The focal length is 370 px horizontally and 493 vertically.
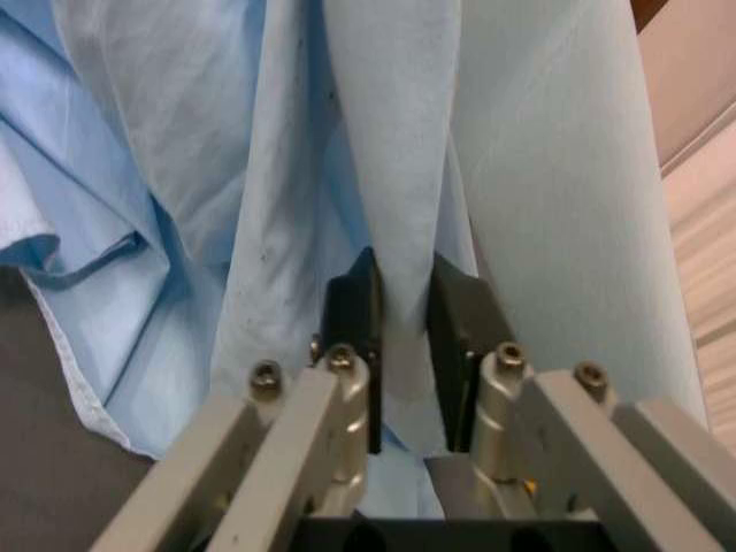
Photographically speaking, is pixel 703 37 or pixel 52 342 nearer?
pixel 52 342

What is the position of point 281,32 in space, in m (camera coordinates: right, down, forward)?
(-0.028, -0.063, 0.127)

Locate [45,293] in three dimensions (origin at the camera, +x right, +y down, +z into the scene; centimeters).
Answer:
(-19.3, 0.7, 22.3)

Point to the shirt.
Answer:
[391,115]

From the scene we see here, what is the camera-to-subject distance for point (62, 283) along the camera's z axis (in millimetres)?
230

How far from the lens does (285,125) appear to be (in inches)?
5.39

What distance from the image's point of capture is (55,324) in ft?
0.726

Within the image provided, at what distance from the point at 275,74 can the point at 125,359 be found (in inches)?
7.06

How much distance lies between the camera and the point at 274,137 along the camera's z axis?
0.450 feet

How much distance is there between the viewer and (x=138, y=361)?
0.776 feet

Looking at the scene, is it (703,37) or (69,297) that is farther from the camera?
(703,37)

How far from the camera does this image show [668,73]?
81.1cm

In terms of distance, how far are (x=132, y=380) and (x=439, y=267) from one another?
0.672ft

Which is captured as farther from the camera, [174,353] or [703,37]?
[703,37]

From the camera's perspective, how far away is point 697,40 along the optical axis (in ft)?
2.570

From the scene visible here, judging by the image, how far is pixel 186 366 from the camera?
247 mm

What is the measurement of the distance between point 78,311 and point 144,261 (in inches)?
1.72

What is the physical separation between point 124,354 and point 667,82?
108.1cm
